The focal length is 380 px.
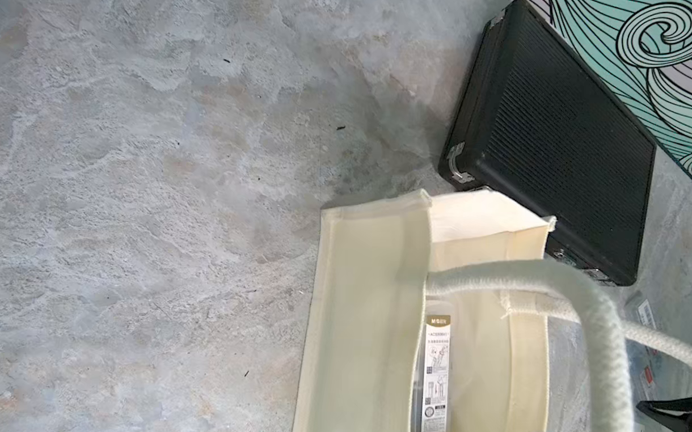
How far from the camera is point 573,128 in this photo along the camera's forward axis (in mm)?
437

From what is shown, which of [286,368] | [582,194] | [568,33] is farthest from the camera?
[568,33]

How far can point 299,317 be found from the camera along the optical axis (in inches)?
13.57

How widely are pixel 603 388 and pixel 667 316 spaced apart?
0.684 m

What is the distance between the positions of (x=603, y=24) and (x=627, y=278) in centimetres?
35.2

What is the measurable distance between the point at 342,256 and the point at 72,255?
0.191m

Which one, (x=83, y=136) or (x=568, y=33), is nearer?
(x=83, y=136)

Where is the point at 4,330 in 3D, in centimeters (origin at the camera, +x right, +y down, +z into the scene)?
(-22.0, 7.0, 26.8)

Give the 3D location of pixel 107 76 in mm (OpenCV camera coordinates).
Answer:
(-177, -97, 311)

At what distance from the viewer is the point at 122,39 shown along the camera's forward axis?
0.319 metres

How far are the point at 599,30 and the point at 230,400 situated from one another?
666 millimetres

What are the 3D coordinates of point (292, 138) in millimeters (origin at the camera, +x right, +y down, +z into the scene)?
(-47, -66, 363)

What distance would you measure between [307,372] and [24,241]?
0.220 m

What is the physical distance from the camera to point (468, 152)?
1.238 ft

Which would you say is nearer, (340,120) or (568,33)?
(340,120)

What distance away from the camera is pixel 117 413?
11.21 inches

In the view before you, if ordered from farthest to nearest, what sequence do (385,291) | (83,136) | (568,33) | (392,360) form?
(568,33) > (83,136) > (385,291) > (392,360)

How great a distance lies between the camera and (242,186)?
34.0cm

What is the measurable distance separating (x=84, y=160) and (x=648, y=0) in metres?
0.672

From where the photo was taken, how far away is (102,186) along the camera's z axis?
30.0cm

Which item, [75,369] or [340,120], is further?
[340,120]

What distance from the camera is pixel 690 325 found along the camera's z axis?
619mm

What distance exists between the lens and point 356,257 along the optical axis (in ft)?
0.960
